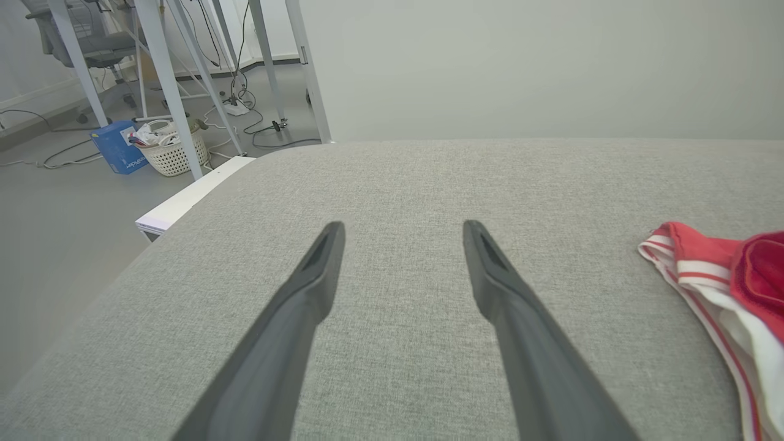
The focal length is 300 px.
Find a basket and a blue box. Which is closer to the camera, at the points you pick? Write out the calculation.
Basket: at (167, 158), depth: about 123.5 cm
Blue box: at (124, 157), depth: about 136.0 cm
Comparison: 123.5 < 136.0
Answer: basket
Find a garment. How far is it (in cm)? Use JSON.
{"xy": [689, 256], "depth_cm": 18.4}
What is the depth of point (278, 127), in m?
1.55
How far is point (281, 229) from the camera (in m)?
0.29
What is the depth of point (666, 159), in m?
0.32
